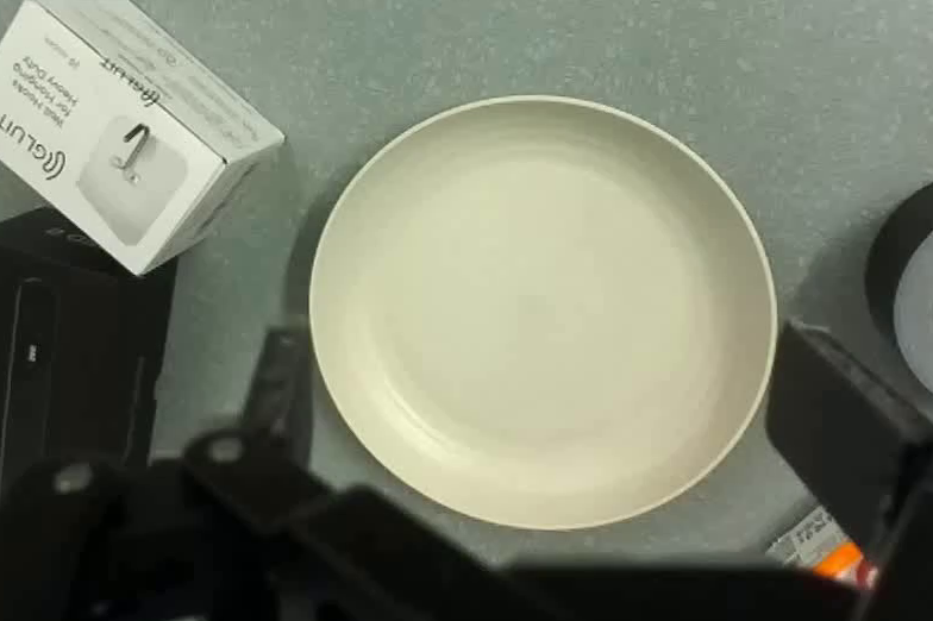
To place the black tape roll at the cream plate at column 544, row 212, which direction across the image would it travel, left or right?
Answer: left
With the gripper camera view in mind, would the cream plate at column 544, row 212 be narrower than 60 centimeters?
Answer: yes
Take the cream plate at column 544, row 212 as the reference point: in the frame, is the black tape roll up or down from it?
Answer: down
